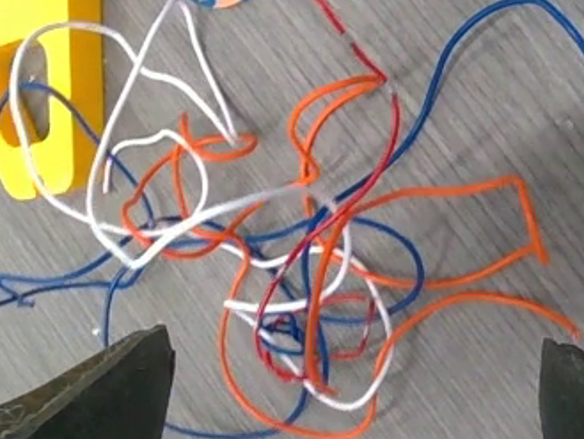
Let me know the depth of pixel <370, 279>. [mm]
The depth is 227mm.
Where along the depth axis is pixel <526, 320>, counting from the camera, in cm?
That's 20.7cm.
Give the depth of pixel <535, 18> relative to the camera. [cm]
It's 19.2cm away.
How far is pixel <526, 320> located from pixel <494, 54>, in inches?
About 2.9in apart.
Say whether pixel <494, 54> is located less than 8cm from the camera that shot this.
no
